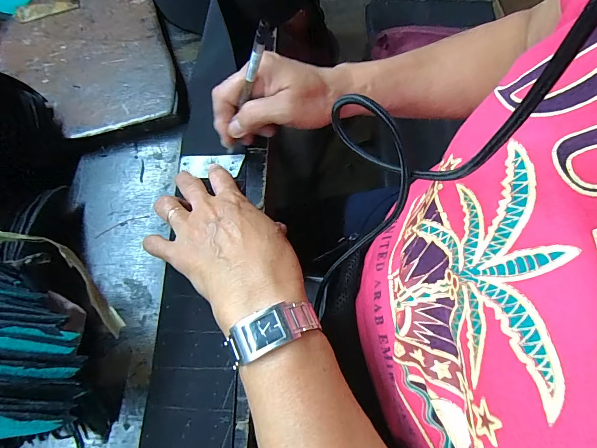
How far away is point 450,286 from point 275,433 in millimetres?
120

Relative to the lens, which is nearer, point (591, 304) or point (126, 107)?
point (591, 304)

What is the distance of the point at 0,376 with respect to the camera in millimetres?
186

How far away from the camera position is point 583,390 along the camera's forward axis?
0.117m

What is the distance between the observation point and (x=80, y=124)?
33.5 cm

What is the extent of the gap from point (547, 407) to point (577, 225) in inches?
2.81

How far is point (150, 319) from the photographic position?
28.0 centimetres

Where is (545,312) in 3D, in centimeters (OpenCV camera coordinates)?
(9.7, 3.5, 13.6)

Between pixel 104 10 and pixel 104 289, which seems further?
pixel 104 10

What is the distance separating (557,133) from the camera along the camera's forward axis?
0.154 meters

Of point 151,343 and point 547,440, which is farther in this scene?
point 151,343

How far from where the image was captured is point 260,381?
17.8 cm

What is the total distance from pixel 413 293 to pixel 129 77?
1.147ft

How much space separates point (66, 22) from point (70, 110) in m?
0.134

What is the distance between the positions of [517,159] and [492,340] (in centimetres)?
8.5

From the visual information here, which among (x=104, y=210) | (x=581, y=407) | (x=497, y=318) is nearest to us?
(x=581, y=407)

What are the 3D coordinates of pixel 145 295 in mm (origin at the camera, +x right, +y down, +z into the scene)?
(-127, 59, 289)

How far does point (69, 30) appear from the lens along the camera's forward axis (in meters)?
0.389

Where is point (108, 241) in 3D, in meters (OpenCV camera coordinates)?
(-0.169, 0.016, 0.308)

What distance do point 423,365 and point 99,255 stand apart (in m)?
0.272

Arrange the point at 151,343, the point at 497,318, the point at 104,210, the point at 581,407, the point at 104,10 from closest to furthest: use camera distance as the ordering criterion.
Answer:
the point at 581,407 < the point at 497,318 < the point at 151,343 < the point at 104,210 < the point at 104,10

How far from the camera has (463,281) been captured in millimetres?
180

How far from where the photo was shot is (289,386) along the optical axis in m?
0.175
